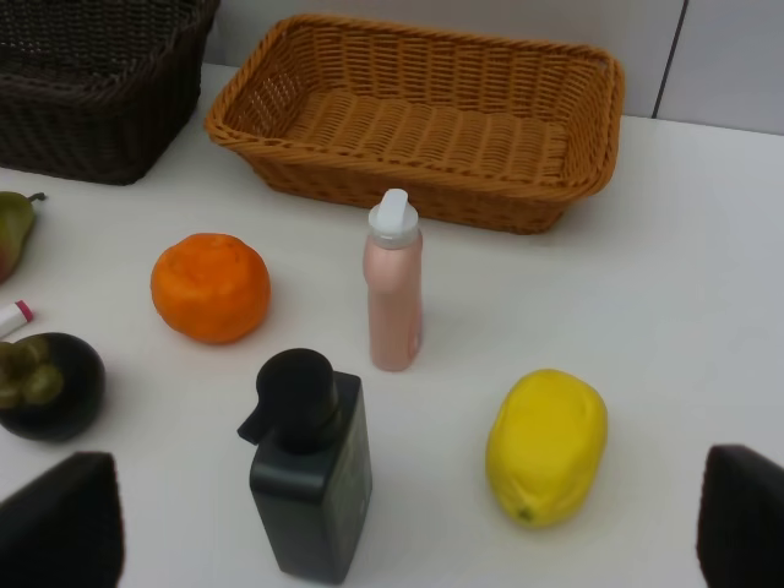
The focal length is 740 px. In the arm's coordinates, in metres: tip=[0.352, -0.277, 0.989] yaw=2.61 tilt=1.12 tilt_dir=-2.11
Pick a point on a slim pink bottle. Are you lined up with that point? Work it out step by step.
Slim pink bottle: at (395, 301)
Spot straight below the gripper: below the image
Offset right in the image ≈ 0.001 m
Offset up in the image ≈ 0.222 m
Image right, in the arm's axes = (cos(yaw), sin(yaw)) = (cos(2.61), sin(2.61)) = (-0.862, 0.507)
Image up, in the arm's axes = (-sin(yaw), cos(yaw)) = (-0.507, -0.862)
Move = offset right * image right + offset up * image up = 0.001 * (-0.862, 0.507) + 0.222 * (-0.507, -0.862) = (-0.113, -0.191) m
Target = tip + move = (0.352, -0.277) + (-0.113, -0.191) = (0.239, -0.468) m
Distance to move = sqrt((-0.113)^2 + (-0.191)^2) = 0.222 m
Lined up (within 0.02 m)? 0.222 >= 0.02, so no
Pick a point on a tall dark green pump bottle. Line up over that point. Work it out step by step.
Tall dark green pump bottle: at (314, 490)
Spot straight below the gripper: below the image
Offset right in the image ≈ -0.034 m
Offset up in the image ≈ 0.087 m
Image right, in the arm's axes = (cos(yaw), sin(yaw)) = (cos(2.61), sin(2.61)) = (-0.862, 0.507)
Image up, in the arm's axes = (-sin(yaw), cos(yaw)) = (-0.507, -0.862)
Move = offset right * image right + offset up * image up = -0.034 * (-0.862, 0.507) + 0.087 * (-0.507, -0.862) = (-0.015, -0.092) m
Target = tip + move = (0.352, -0.277) + (-0.015, -0.092) = (0.337, -0.369) m
Distance to move = sqrt((-0.015)^2 + (-0.092)^2) = 0.093 m
Already lined up (within 0.02 m)? 0.093 >= 0.02, so no
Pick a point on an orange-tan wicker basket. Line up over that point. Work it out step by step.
Orange-tan wicker basket: at (540, 202)
Spot straight below the gripper: below the image
Offset right in the image ≈ 0.101 m
Offset up in the image ≈ 0.326 m
Image right, in the arm's axes = (cos(yaw), sin(yaw)) = (cos(2.61), sin(2.61)) = (-0.862, 0.507)
Image up, in the arm's axes = (-sin(yaw), cos(yaw)) = (-0.507, -0.862)
Move = offset right * image right + offset up * image up = 0.101 * (-0.862, 0.507) + 0.326 * (-0.507, -0.862) = (-0.252, -0.230) m
Target = tip + move = (0.352, -0.277) + (-0.252, -0.230) = (0.100, -0.507) m
Distance to move = sqrt((-0.252)^2 + (-0.230)^2) = 0.341 m
Already lined up (within 0.02 m)? 0.341 >= 0.02, so no
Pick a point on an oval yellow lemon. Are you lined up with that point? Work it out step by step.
Oval yellow lemon: at (548, 447)
Spot straight below the gripper: below the image
Offset right in the image ≈ 0.077 m
Offset up in the image ≈ 0.133 m
Image right, in the arm's axes = (cos(yaw), sin(yaw)) = (cos(2.61), sin(2.61)) = (-0.862, 0.507)
Image up, in the arm's axes = (-sin(yaw), cos(yaw)) = (-0.507, -0.862)
Move = offset right * image right + offset up * image up = 0.077 * (-0.862, 0.507) + 0.133 * (-0.507, -0.862) = (-0.134, -0.076) m
Target = tip + move = (0.352, -0.277) + (-0.134, -0.076) = (0.218, -0.353) m
Distance to move = sqrt((-0.134)^2 + (-0.076)^2) = 0.154 m
Lined up (within 0.02 m)? 0.154 >= 0.02, so no
